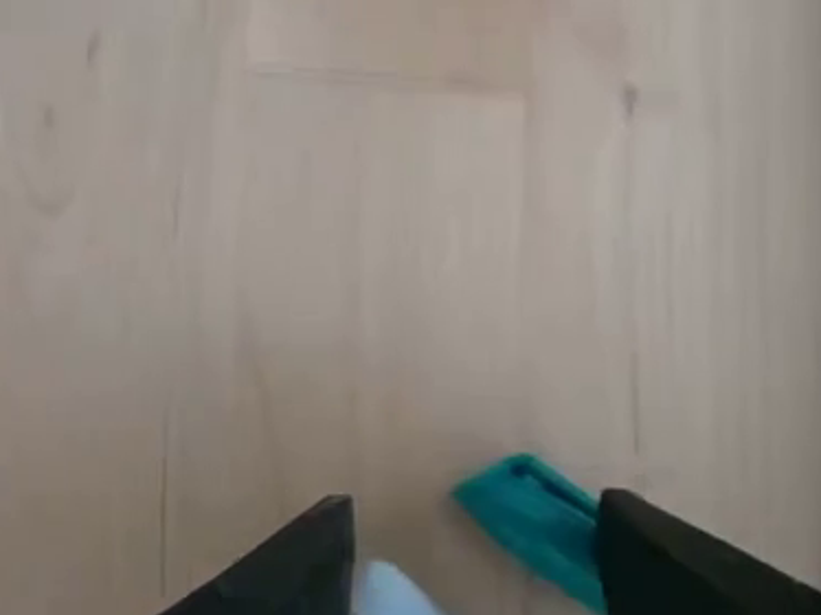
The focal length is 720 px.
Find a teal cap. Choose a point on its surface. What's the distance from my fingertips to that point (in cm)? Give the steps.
Where the fingertips would meet: pixel (468, 520), depth ≈ 10.9 cm
Teal cap: pixel (534, 521), depth ≈ 10.8 cm
Forward = object depth - fingertip depth = 10.8 - 10.9 = -0.1 cm
Right of the fingertips ≈ 1.0 cm
Down from the fingertips ≈ 0.0 cm
Distance = √(forward² + right² + down²) = √((-0.1)² + 1.0² + 0.0²) = 1.0 cm
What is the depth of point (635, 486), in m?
0.12
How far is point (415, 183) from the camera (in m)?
0.11
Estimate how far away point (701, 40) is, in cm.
12.0
